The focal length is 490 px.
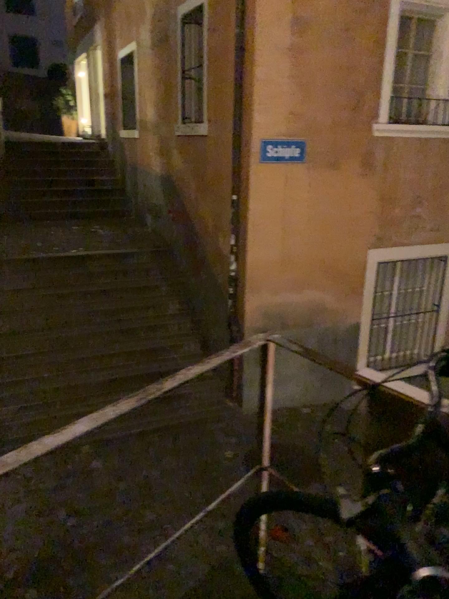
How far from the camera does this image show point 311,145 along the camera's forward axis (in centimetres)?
491

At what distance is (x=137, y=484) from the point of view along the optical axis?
4301mm

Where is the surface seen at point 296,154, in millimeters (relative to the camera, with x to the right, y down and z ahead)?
(726, -1368, 4883)

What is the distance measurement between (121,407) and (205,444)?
4.12 meters

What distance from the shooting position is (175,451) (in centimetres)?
482

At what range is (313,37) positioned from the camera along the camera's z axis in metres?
4.59

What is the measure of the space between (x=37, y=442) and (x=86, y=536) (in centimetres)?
328

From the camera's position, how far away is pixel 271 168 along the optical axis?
4859 millimetres

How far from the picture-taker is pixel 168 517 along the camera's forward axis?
397 cm

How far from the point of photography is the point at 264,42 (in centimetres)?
450

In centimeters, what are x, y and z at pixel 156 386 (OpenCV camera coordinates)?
(-16, 22, 115)

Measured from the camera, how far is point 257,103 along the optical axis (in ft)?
15.2

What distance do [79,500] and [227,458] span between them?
1394mm

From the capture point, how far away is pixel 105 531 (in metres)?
3.76

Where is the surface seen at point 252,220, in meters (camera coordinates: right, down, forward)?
(0.29, -0.74, 5.00)
